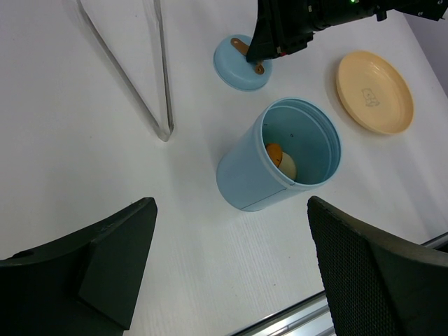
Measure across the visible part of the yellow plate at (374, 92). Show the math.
Physical size ≈ 19.7 cm
Opposite edges: (342, 61), (407, 127)
Apparent size = √((407 - 342)² + (127 - 61)²) = 93 px
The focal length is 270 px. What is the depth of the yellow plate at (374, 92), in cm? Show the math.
Distance = focal length · physical size / apparent size = 270 · 19.7 / 93 = 57.2 cm
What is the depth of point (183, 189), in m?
0.393
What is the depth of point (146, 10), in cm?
47.0
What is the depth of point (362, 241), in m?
0.086
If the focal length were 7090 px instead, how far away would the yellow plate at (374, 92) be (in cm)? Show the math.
Distance = focal length · physical size / apparent size = 7090 · 19.7 / 93 = 1501.9 cm
